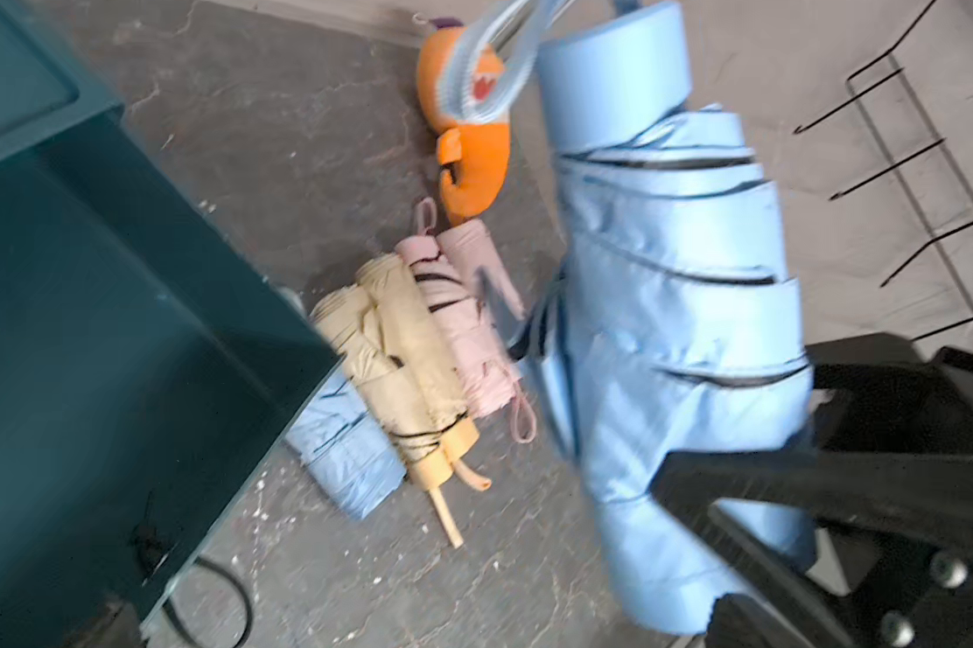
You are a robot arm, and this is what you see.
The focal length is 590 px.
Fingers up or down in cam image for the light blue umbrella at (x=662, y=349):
Up.
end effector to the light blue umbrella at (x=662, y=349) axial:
5.8 cm.
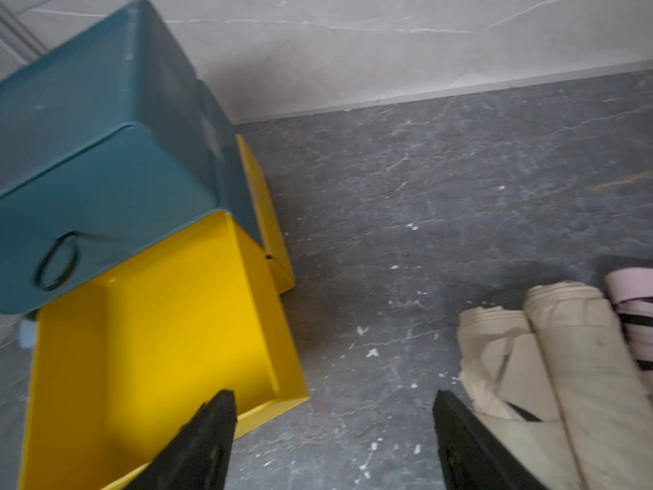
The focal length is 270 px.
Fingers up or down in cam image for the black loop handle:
Up.
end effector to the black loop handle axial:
10.3 cm.
